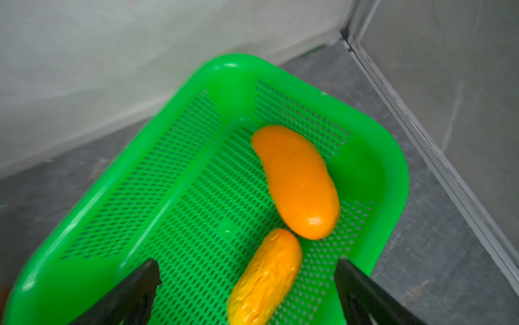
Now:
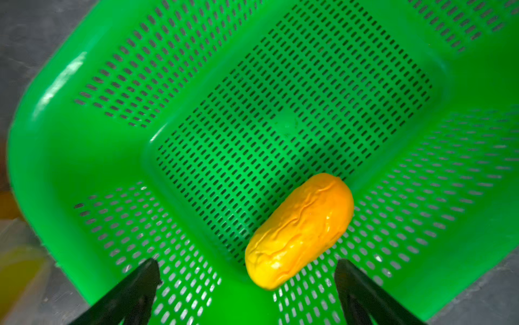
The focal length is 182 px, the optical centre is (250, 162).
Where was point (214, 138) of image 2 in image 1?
[172, 252]
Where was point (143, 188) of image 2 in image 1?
hidden
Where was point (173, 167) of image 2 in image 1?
hidden
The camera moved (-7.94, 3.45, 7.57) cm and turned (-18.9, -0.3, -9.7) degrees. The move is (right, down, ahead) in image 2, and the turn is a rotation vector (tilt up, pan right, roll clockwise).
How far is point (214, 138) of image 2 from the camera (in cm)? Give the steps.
Match in image 1: (172, 252)
Lens distortion: small, but non-square pixels can throw off triangulation
Estimated depth ~ 20.2 cm
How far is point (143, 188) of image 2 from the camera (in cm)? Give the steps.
Match in image 1: hidden, so can't triangulate
Estimated depth ~ 19.2 cm
